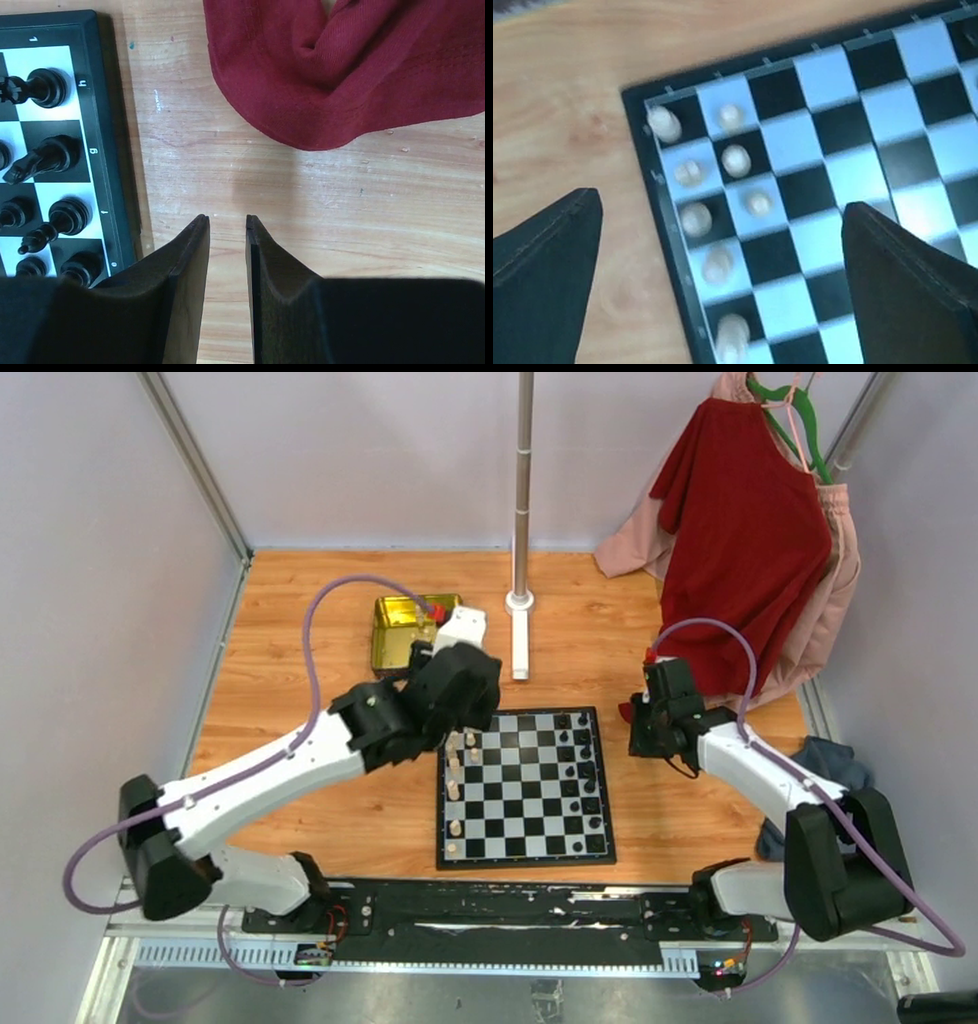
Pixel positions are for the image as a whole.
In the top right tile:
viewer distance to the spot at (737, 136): 346 mm
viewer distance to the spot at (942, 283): 90 mm
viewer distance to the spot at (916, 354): 93 mm
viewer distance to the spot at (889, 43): 345 mm
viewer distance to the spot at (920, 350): 92 mm
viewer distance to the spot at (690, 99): 347 mm
